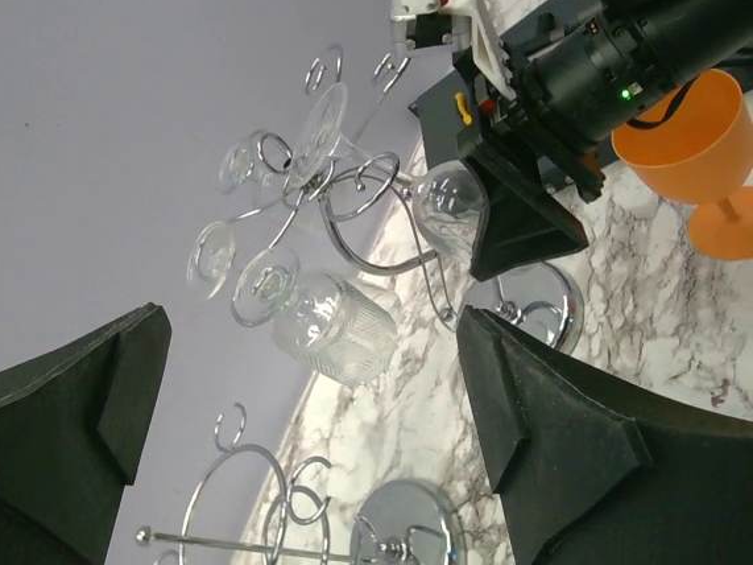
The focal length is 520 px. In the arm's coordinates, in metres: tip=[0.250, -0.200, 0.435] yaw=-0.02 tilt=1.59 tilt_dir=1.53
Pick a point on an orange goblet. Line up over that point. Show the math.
Orange goblet: at (695, 159)
Spot straight below the gripper: (736, 549)
Offset right in the image: about 0.111 m (measured in the arm's xy plane; from this camera angle, the point appears left of the landing spot)
Offset up in the image: about 0.194 m
Image right, in the arm's axes = (cos(yaw), sin(yaw)) = (cos(-0.02), sin(-0.02)) = (1.000, -0.020)
Image up, in the arm's axes = (-sin(yaw), cos(yaw)) = (0.020, 1.000)
Move = offset right * image right + offset up * image up = 0.111 * (1.000, -0.020) + 0.194 * (0.020, 1.000) = (0.115, 0.192) m
New position = tip + move = (0.250, -0.200) + (0.115, 0.192) = (0.365, -0.008) m
Length of the move = sqrt(0.115^2 + 0.192^2) = 0.224 m
Lined up before the move (within 0.02 m)? 0.224 >= 0.02, so no
